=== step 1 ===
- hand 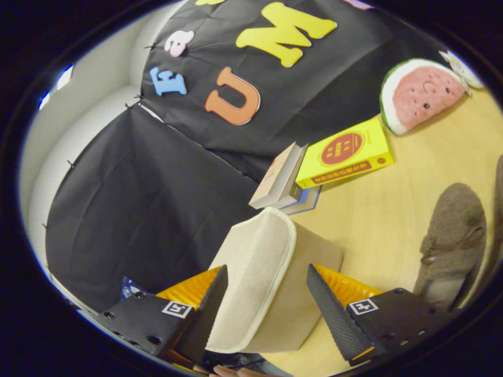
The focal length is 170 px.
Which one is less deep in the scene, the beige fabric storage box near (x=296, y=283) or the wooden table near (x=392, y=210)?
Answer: the beige fabric storage box
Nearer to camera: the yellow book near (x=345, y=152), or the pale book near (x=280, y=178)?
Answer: the yellow book
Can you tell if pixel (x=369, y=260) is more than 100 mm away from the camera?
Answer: yes
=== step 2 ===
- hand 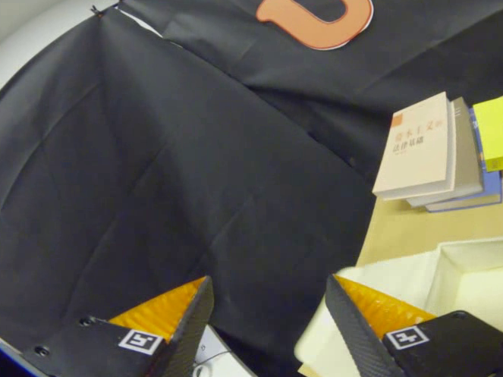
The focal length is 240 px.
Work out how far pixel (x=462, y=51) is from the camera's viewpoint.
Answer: 359 mm
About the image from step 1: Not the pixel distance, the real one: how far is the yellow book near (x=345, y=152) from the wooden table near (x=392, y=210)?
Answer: 217 mm
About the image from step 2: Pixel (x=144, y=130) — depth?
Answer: 889 mm
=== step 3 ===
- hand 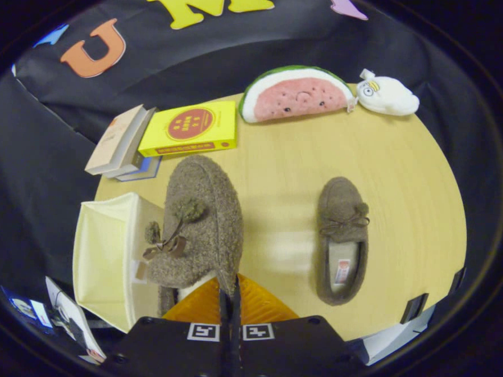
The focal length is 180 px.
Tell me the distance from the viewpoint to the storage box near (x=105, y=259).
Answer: 288 mm
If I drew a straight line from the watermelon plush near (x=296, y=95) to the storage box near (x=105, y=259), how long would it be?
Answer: 630 mm
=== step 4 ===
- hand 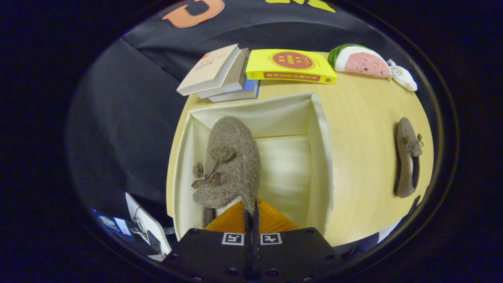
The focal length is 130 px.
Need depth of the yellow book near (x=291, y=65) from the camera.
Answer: 296 mm
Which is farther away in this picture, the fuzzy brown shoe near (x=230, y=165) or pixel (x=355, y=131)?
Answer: pixel (x=355, y=131)
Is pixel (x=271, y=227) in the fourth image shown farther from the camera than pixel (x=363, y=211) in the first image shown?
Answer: no
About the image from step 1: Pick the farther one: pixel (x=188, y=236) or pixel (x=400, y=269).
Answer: pixel (x=188, y=236)
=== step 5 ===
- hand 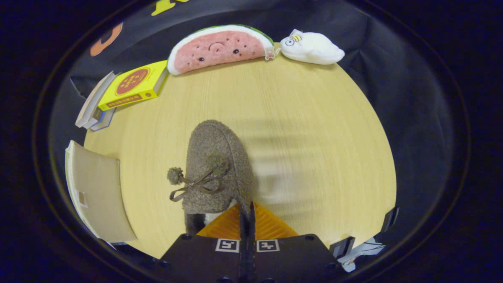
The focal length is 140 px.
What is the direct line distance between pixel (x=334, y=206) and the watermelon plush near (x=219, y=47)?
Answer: 468 mm
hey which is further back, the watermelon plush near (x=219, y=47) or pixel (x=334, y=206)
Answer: the watermelon plush near (x=219, y=47)
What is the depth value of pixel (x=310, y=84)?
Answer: 296 mm
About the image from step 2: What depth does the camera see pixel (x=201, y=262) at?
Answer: 905 mm
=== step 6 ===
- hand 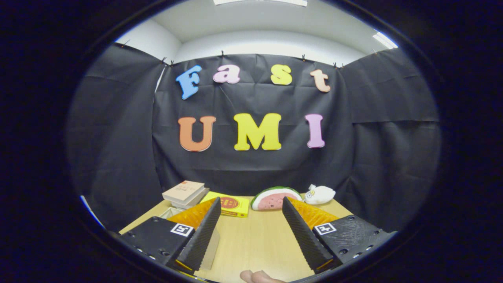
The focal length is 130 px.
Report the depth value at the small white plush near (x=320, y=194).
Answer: 626 mm
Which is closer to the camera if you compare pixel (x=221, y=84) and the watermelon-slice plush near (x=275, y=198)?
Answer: the watermelon-slice plush near (x=275, y=198)
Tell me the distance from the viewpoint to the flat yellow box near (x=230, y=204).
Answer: 632 mm
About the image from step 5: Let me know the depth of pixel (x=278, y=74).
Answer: 311 mm
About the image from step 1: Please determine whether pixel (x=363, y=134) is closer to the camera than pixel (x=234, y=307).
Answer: no
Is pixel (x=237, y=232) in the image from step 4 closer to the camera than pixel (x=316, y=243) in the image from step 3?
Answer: yes
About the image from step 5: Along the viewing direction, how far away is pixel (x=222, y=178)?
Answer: 135 mm
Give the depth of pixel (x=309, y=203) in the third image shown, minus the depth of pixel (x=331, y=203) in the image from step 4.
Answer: 245 mm
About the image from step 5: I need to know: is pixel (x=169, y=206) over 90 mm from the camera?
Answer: yes
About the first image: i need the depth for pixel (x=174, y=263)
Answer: 964 mm
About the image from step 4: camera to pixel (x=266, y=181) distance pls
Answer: 255 mm
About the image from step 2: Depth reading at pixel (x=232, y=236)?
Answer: 930 mm
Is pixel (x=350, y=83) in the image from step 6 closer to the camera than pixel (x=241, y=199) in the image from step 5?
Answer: no
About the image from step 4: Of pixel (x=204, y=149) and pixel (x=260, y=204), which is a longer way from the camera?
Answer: pixel (x=204, y=149)
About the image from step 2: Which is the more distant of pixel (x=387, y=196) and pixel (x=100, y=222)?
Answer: pixel (x=100, y=222)
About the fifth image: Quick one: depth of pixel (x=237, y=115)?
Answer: 253 mm
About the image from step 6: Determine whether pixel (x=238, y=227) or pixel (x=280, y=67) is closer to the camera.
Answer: pixel (x=238, y=227)
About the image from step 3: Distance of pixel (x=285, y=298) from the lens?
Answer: 256 mm
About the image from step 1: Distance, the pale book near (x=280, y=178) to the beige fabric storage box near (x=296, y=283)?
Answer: 399 mm
